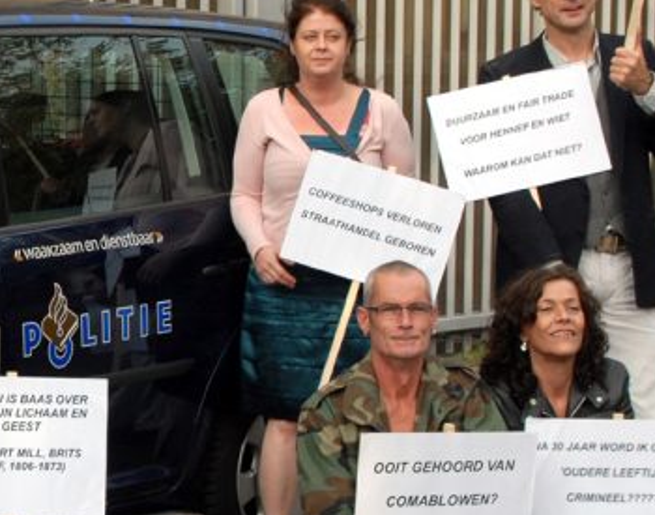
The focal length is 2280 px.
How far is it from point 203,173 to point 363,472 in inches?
66.7

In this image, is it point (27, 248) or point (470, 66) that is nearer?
point (27, 248)

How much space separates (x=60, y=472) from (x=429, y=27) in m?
6.80

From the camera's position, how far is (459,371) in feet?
20.5

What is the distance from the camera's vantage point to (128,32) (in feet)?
23.0

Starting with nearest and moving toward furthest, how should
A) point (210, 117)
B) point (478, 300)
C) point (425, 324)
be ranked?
1. point (425, 324)
2. point (210, 117)
3. point (478, 300)

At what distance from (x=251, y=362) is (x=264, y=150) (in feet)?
2.10

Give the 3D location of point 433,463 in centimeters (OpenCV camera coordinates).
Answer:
(27, 52, 581)

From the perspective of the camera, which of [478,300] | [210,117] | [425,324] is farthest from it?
[478,300]

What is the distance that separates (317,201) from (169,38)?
985 mm

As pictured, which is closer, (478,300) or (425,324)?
(425,324)

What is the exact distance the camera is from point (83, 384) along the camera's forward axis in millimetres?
5574

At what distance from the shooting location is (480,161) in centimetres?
651

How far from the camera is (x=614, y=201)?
270 inches

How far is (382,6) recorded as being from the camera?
1177 cm

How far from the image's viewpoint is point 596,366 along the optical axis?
6.38m

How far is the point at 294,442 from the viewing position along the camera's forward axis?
22.5ft

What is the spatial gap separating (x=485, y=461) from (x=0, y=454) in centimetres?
124

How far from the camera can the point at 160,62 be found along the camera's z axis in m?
7.12

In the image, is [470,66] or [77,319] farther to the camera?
[470,66]

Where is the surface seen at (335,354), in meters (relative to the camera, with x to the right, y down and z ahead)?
(0.02, 0.28, 6.53)

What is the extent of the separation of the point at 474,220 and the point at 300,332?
5476mm

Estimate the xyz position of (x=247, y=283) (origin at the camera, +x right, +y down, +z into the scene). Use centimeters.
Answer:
(-24, 8, 695)
